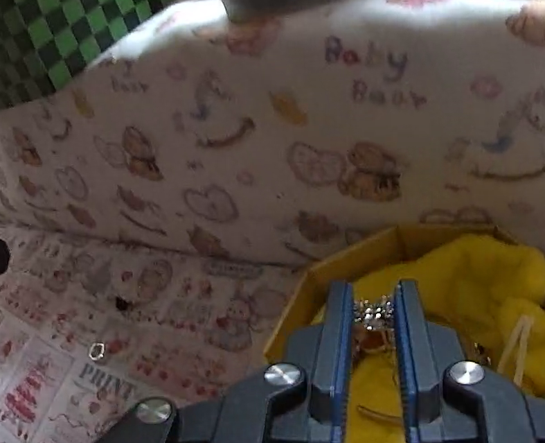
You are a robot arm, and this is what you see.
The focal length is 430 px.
sensor-to-point at [251, 351] distance:
9 inches
foreground pick, the point at [280, 71] vs the point at [150, 31]:
The point at [280, 71]
viewer distance to the point at [406, 258]:
8 inches
